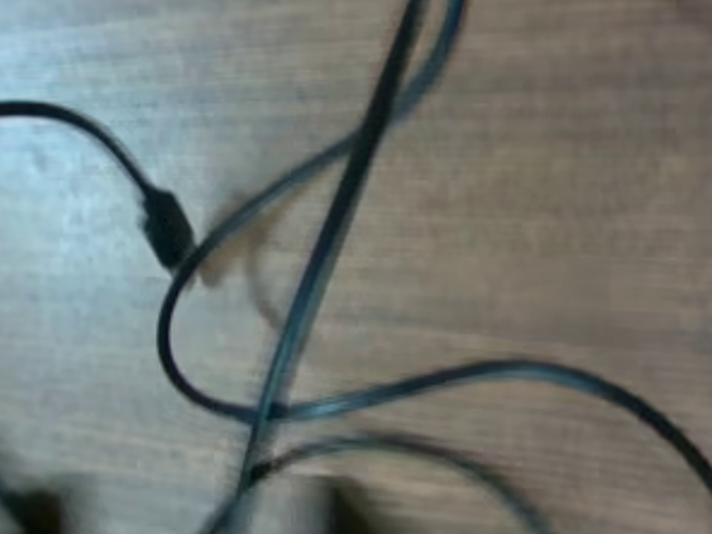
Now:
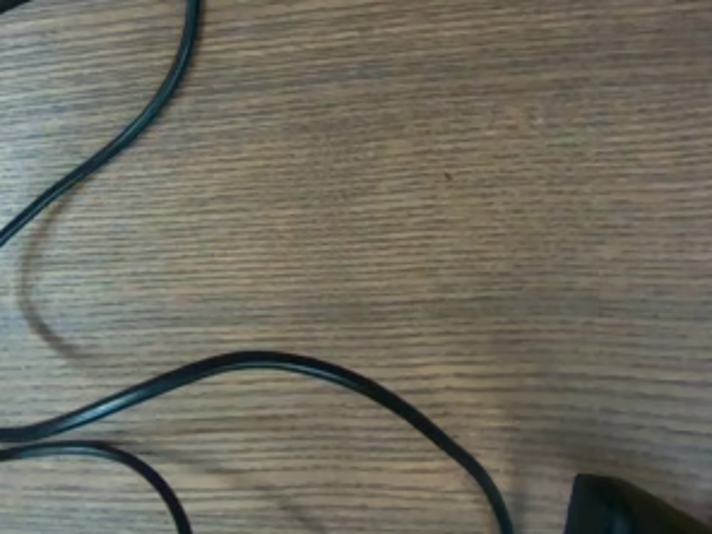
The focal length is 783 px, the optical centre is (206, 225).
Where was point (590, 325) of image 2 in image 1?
out of view
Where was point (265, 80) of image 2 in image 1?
[529, 82]
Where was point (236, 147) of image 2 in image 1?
[489, 150]
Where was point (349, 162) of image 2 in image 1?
[616, 176]
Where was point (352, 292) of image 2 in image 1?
[603, 314]
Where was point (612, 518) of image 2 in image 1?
on the gripper
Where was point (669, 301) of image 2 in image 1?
out of view
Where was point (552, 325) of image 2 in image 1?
out of view
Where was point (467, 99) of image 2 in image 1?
out of view
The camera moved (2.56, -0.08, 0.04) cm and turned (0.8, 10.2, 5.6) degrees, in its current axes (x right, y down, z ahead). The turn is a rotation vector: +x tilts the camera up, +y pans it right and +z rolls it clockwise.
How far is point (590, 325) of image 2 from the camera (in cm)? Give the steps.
Match in image 1: out of view, so can't triangulate
Depth by eye ≈ 19.1 cm
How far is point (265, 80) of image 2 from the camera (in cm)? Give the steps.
Match in image 1: (529, 82)
Lens distortion: small
With the camera's turn undone = (529, 82) rotated by (-0.8, -10.2, -5.6) degrees = (361, 78)
Disparity in x = 361 - 265 = 96 px
Pixels from centre = 361 - 206 = 155 px
Depth = (focal length × move right - pixels from centre × move ahead) / disparity = (783 × 2.56 - 155 × 0.04) / 96 = (2004.48 - 6.2) / 96 = 1998.28 / 96 = 20.8 cm
